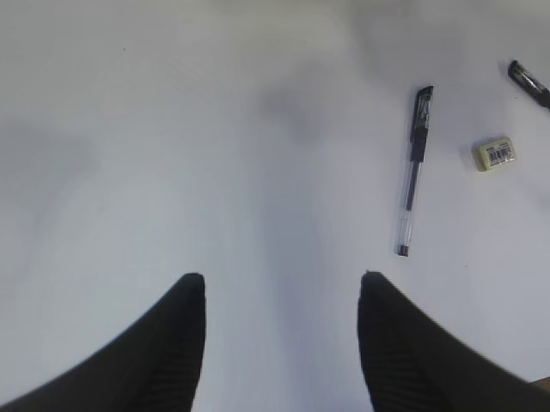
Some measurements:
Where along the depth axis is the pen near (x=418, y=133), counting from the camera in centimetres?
37.1 centimetres
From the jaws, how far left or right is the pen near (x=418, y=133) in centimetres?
Right 12.2 centimetres
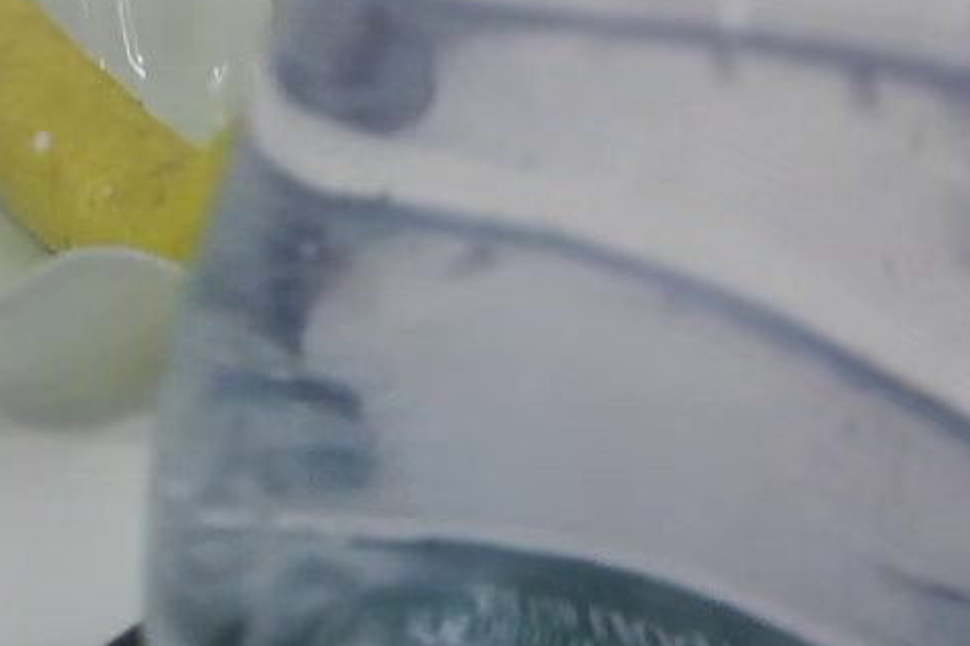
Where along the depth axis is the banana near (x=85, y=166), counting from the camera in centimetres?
22.5 centimetres
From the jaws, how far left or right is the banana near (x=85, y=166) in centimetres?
Left 10.6 centimetres
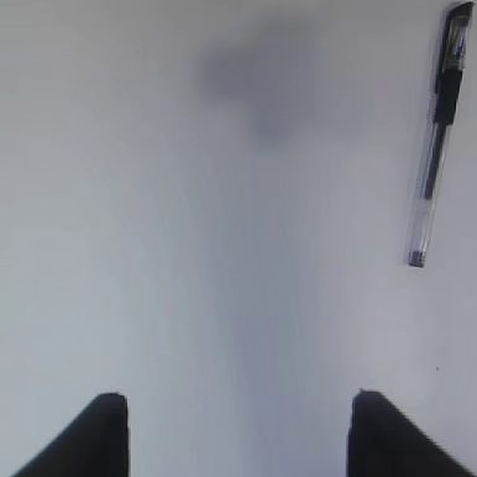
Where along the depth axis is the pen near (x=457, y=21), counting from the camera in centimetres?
34.5 centimetres
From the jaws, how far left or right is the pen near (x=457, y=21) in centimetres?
Right 12.5 centimetres
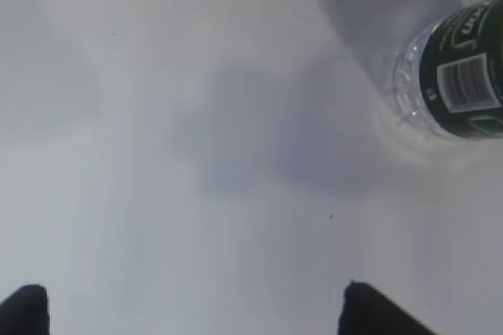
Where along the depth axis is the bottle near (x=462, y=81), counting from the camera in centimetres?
21.1 centimetres
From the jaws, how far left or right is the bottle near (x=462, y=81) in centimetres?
Right 10.6 centimetres
